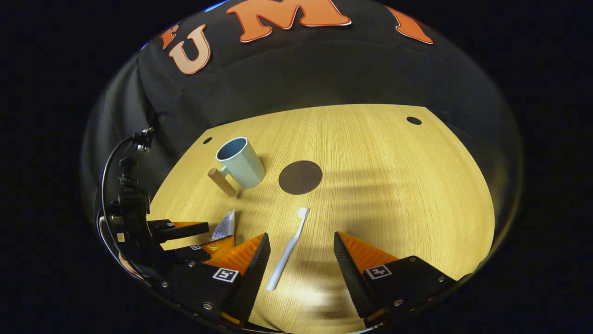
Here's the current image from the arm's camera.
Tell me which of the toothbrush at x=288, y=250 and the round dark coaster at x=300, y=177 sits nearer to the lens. the toothbrush
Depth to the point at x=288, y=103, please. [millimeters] approximately 537 mm
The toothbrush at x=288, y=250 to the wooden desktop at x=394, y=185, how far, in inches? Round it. approximately 9 in
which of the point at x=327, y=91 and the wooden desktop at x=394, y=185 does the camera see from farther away the point at x=327, y=91
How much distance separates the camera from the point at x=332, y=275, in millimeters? approximately 165 mm
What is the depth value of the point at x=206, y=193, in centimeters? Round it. approximately 35 cm
